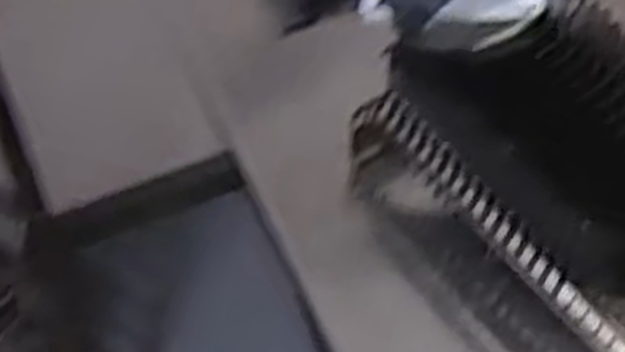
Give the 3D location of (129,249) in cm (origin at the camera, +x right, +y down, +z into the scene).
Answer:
(-29.1, 11.6, 165.6)

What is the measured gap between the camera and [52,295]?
59.40 inches

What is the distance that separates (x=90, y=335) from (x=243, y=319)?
0.280 m

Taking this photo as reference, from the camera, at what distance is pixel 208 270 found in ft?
4.762

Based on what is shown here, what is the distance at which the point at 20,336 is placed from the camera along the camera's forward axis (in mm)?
1437

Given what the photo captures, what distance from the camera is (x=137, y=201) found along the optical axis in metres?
1.667

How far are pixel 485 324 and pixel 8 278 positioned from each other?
2.345 ft

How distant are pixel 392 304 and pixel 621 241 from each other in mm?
793

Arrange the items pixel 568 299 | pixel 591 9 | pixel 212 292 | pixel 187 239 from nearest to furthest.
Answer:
pixel 568 299 < pixel 591 9 < pixel 212 292 < pixel 187 239

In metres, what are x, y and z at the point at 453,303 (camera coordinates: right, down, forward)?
(0.104, 0.095, 0.765)

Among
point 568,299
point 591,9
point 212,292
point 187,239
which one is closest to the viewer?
point 568,299

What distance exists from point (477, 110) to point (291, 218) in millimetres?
724

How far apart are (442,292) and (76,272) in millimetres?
919

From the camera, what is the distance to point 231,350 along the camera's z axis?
56.12 inches

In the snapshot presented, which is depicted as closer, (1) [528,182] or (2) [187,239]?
(1) [528,182]

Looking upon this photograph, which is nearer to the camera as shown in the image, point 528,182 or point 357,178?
point 528,182

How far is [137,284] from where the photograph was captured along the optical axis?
1666 mm

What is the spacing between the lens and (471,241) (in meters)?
0.755

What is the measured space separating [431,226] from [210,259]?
717mm

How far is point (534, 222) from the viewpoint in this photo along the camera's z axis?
698mm

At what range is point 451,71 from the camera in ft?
2.370

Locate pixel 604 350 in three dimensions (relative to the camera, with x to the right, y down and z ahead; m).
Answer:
(0.186, 0.111, 0.655)
